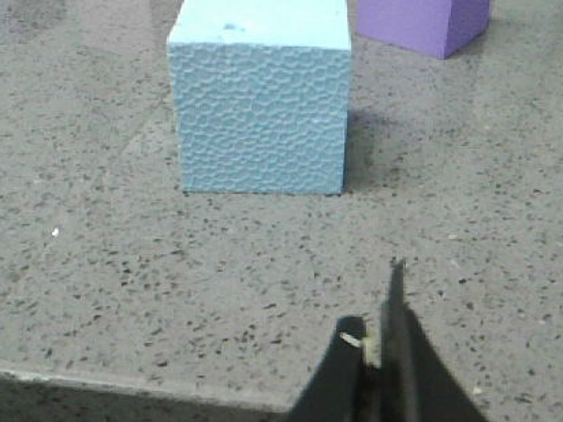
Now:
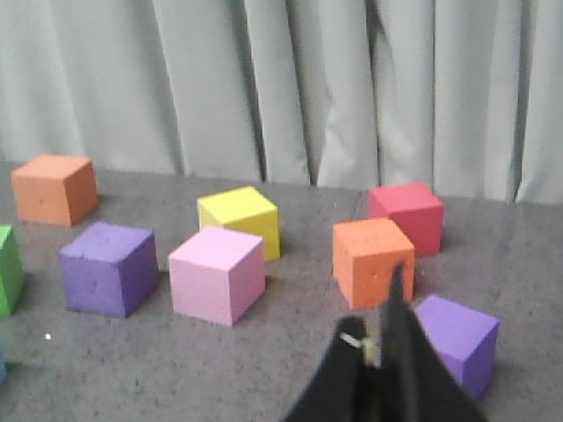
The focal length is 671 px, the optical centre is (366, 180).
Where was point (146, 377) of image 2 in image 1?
[24, 4]
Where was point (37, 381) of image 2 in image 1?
out of view
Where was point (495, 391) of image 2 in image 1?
[489, 37]
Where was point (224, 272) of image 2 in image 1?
out of view
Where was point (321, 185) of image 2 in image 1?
out of view
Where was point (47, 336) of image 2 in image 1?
out of view
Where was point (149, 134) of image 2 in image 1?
out of view
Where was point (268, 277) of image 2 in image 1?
out of view
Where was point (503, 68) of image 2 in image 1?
out of view
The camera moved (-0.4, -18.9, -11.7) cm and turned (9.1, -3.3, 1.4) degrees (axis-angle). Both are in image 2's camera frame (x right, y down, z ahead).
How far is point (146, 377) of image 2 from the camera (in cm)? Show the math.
In image 1: (24, 4)
Lens distortion: small
Without the rotation = (24, 4) rotated by (-9.1, 3.3, -1.4) degrees = (77, 125)
Shift in y = 125 - 377 = -252 px
Pixels from centre = 125 - 180 = -55 px
Depth = (focal length * move down - pixels from centre * move ahead) / shift = (671 * (-18.9) - (-55) * (-11.7)) / (-252) = (-12681.9 - 643.5) / (-252) = -13325.4 / (-252) = 52.9 cm
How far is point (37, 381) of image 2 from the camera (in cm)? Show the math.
In image 1: out of view, so can't triangulate
Depth by eye: about 52.8 cm
